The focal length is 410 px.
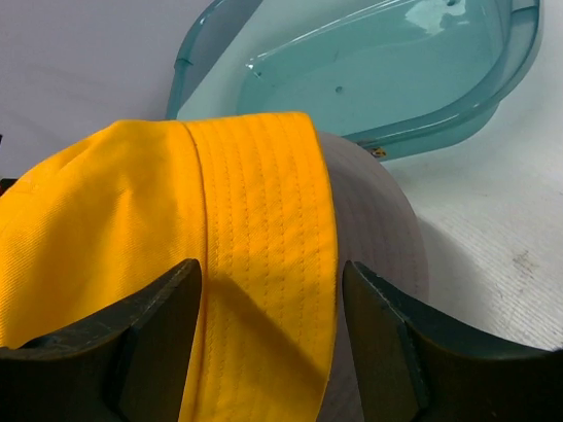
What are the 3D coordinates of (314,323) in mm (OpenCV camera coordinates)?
(12, 40, 145)

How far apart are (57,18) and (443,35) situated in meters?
0.455

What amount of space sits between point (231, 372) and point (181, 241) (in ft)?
0.171

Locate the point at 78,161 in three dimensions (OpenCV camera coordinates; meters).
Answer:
(-0.083, -0.020, 0.163)

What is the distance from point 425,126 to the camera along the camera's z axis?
0.912ft

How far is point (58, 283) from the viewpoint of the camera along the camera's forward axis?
14.3cm

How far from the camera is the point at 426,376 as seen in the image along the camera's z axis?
0.066 metres

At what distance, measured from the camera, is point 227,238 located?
0.153m

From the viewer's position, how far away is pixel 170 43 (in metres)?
0.592

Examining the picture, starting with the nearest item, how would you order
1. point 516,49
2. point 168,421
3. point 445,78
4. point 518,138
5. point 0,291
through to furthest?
point 168,421, point 0,291, point 516,49, point 518,138, point 445,78

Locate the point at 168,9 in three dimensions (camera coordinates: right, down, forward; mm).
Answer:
(-159, -283, 562)

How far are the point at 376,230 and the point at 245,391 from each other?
11.1 centimetres

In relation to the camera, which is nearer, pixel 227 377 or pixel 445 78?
pixel 227 377

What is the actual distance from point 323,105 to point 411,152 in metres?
0.133

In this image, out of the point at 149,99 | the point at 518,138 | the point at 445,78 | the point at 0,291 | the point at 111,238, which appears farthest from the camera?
the point at 149,99

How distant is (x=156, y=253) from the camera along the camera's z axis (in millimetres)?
155

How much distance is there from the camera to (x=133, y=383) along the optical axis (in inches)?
3.13

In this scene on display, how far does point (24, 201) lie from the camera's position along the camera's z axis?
0.155 meters

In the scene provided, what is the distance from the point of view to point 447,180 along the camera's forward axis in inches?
13.55

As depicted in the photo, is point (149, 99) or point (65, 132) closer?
point (65, 132)

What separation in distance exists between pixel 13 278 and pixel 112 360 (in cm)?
8.7

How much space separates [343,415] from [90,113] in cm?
55.1
